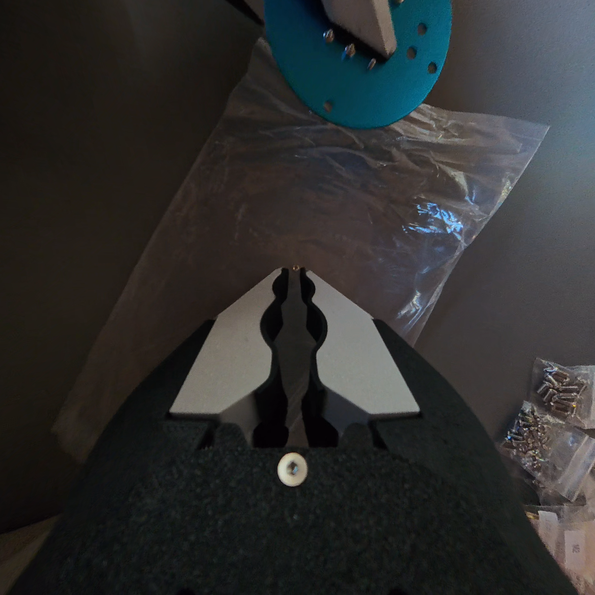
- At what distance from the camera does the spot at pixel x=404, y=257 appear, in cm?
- 16.2 cm
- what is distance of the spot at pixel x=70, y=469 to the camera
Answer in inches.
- 6.1 in
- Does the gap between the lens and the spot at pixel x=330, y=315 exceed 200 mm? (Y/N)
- N
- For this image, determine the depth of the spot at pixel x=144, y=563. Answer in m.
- 0.039 m
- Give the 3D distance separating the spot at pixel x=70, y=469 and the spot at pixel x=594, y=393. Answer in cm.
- 33.5 cm
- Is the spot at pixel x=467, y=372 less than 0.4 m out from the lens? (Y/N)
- Y
